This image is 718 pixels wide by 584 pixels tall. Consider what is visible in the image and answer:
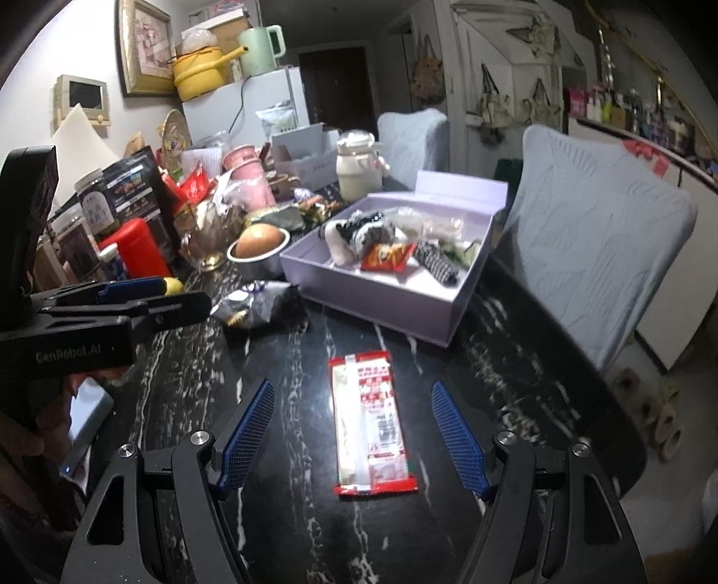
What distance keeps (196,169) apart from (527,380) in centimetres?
79.6

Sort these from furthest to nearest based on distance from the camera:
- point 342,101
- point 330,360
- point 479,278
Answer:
point 342,101, point 479,278, point 330,360

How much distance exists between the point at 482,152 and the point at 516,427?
2239mm

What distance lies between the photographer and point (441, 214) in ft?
1.340

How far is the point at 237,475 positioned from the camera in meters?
0.073

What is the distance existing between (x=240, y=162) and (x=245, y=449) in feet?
2.016

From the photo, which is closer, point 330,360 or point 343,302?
point 330,360

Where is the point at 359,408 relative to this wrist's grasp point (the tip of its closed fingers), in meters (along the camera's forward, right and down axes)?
(0.092, 0.004, 0.048)

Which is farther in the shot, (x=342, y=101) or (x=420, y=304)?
(x=342, y=101)

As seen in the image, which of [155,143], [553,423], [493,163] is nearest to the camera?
[553,423]

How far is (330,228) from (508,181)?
6.533 feet

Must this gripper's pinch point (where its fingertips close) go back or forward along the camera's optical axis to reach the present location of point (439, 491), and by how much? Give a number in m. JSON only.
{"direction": "forward", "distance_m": 0.036}

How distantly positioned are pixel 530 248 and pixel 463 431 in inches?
23.07

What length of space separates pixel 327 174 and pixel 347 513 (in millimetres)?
795

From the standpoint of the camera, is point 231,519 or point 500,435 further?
point 231,519

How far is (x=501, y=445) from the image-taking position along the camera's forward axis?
0.073m

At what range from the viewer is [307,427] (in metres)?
0.223

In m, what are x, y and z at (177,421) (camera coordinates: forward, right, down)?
(0.234, -0.188, 0.122)

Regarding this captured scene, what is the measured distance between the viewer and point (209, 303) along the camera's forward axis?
14.7 centimetres

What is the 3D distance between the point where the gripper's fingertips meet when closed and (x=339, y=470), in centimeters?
10.2

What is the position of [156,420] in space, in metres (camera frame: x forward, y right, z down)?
(0.234, -0.221, 0.128)

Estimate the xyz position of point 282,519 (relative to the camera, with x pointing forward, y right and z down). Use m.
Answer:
(0.160, -0.054, 0.162)

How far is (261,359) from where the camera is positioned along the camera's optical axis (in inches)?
11.40

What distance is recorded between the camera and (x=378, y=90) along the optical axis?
2.931 metres

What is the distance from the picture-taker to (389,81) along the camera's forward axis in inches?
102.62

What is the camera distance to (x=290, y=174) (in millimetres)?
665

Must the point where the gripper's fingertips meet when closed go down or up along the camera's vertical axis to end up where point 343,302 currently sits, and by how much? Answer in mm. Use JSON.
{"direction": "up", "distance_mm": 42}
